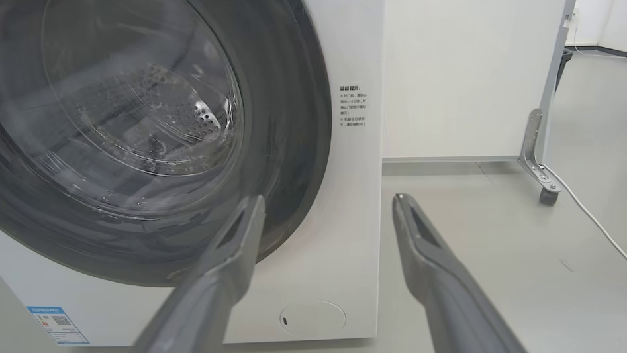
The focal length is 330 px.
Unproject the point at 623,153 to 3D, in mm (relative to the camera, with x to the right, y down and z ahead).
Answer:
(1028, -76, 980)

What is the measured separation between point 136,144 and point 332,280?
32.3 cm

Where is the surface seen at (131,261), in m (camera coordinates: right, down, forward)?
(-0.232, 0.109, 0.434)

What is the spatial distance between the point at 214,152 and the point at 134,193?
0.395 feet

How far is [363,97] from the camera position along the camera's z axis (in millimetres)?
340

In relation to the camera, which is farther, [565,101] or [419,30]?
[565,101]

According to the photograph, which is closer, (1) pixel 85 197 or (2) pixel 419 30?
(1) pixel 85 197

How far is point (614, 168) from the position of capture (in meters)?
0.908

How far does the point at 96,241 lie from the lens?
0.429 m

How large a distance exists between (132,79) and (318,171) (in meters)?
0.256

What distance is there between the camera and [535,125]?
910mm

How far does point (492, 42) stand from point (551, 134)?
1.922 feet

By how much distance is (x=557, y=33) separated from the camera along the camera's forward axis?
78.4 centimetres

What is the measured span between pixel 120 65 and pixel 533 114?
1.011 m

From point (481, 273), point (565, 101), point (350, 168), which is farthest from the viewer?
point (565, 101)

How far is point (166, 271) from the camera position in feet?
1.426

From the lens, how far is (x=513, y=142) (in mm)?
959

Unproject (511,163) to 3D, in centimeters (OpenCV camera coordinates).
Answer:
(64.7, -4.3, 101.3)

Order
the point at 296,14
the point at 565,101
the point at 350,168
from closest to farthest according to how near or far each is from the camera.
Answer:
the point at 296,14
the point at 350,168
the point at 565,101

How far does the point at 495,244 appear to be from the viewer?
709 mm

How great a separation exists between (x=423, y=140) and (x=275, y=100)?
0.755 m

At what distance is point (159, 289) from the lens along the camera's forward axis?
1.602 feet

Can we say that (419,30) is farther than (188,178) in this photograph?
Yes
